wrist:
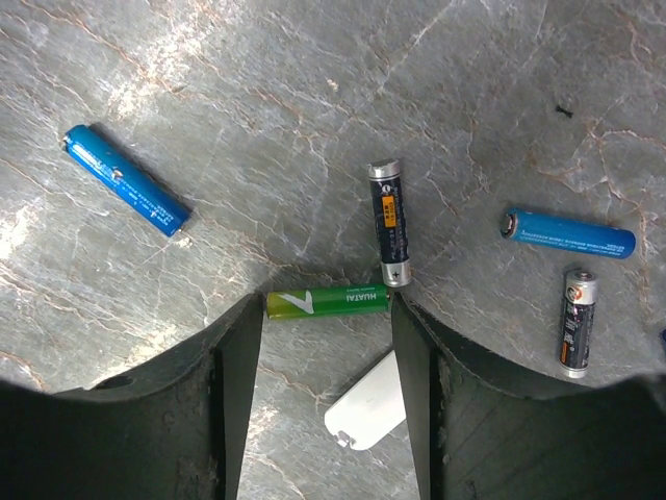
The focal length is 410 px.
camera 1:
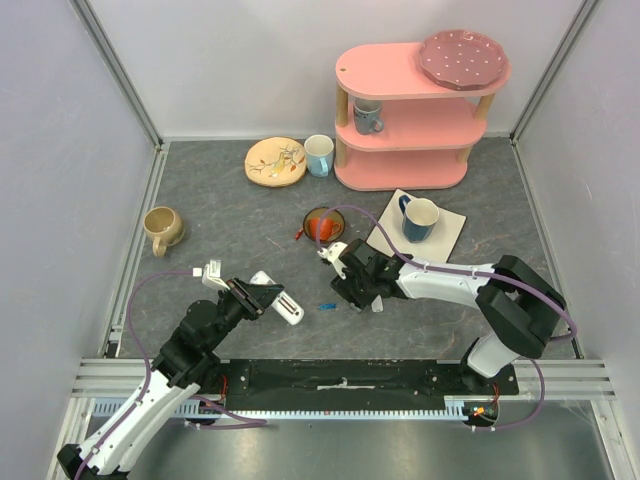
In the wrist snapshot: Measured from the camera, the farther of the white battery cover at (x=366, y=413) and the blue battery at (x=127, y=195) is the white battery cover.
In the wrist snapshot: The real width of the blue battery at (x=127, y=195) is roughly 0.01 meters.
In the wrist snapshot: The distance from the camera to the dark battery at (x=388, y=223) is 0.13 meters.
